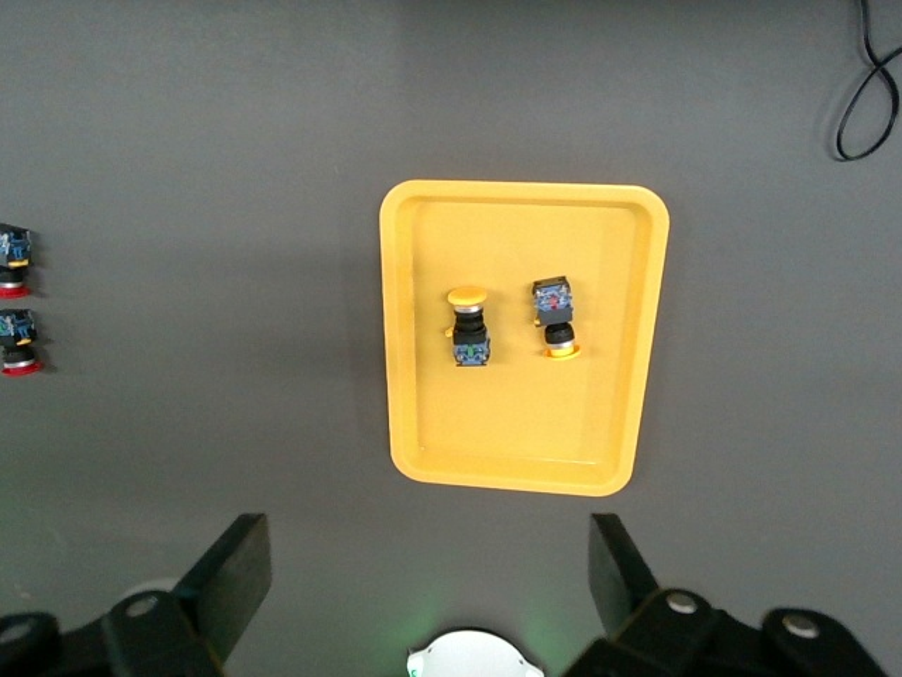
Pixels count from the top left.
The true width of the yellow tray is two hundred sixty-seven millimetres.
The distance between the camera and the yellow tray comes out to six hundred ten millimetres.
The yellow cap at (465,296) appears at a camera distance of five hundred thirty-seven millimetres.
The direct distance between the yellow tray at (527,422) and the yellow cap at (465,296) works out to one hundred sixty-eight millimetres.
